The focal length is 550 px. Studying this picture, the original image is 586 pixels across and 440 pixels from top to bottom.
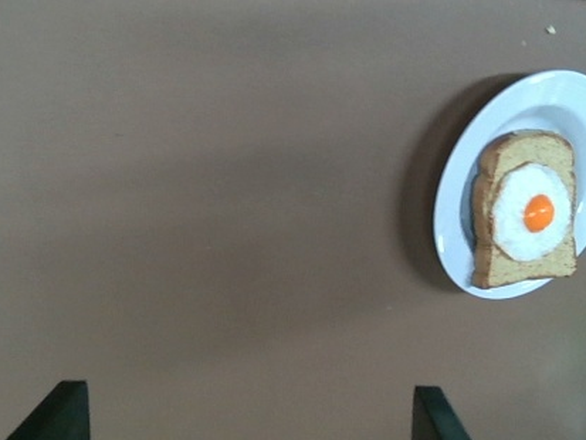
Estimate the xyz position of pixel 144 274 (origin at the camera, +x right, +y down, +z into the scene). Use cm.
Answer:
(-11.3, 4.1, 41.6)

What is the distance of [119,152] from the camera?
37.5cm

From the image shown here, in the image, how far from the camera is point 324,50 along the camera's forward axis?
1.336ft

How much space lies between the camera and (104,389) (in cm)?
43.8

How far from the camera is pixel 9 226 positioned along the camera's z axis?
364mm

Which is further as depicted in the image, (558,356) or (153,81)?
(558,356)

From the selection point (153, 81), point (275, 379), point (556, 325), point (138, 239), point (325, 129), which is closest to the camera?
point (153, 81)

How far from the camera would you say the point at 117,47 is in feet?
1.149

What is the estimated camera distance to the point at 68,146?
361mm

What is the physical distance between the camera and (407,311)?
1.773 feet

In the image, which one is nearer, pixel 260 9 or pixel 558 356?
pixel 260 9

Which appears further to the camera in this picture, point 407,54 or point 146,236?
point 407,54

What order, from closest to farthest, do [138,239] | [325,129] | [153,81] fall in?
[153,81], [138,239], [325,129]

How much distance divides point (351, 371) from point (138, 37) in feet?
1.184

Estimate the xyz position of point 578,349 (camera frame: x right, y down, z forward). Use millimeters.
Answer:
(350, 159, 679)

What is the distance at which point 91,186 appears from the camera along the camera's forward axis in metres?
0.376

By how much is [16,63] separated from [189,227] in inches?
6.35

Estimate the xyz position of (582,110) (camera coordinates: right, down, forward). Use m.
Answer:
(0.261, -0.099, 0.494)

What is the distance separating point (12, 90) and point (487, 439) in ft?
2.078

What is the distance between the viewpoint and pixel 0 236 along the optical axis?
0.364 m

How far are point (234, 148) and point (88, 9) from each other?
13.5 centimetres

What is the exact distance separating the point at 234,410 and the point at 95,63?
320mm

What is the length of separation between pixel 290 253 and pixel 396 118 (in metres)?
0.142
